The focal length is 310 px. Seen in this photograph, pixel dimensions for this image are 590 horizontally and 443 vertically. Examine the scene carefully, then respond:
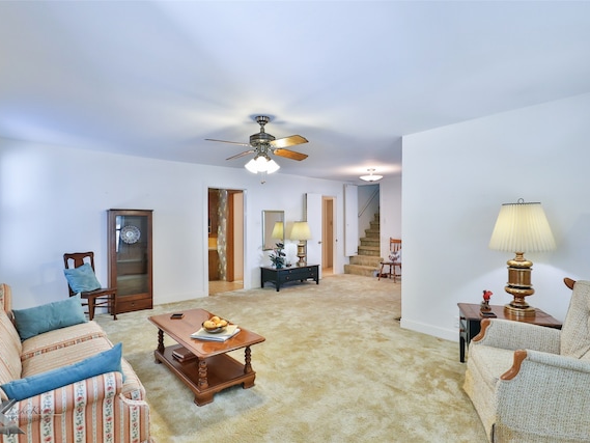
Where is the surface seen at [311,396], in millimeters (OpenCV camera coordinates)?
(132, 1349, 2406)

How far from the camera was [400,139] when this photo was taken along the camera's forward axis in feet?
13.2

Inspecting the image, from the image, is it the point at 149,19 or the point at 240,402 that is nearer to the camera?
the point at 149,19

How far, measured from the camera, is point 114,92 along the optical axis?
8.68 ft

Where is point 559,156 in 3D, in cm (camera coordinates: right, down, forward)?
(240, -59, 274)

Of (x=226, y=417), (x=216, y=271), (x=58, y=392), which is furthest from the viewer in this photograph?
(x=216, y=271)

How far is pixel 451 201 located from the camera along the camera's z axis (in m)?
3.48

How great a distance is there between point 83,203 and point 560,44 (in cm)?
549

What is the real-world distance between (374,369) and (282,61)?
2.63 m

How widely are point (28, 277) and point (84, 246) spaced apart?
71cm

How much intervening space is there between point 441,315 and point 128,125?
4.11 meters

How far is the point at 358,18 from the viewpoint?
64.6 inches

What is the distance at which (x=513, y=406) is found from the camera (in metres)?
1.69

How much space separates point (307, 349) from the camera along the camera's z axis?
130 inches

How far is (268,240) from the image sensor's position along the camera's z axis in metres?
6.66

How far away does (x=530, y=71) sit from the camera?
2191mm

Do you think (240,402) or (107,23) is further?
(240,402)

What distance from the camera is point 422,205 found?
3.75 meters

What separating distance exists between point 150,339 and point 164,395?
133 centimetres

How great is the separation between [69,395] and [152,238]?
3929 mm

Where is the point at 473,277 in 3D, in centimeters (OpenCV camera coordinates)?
(194, 61, 332)

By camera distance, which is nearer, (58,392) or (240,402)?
(58,392)

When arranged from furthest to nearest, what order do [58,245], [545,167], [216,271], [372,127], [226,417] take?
[216,271] → [58,245] → [372,127] → [545,167] → [226,417]
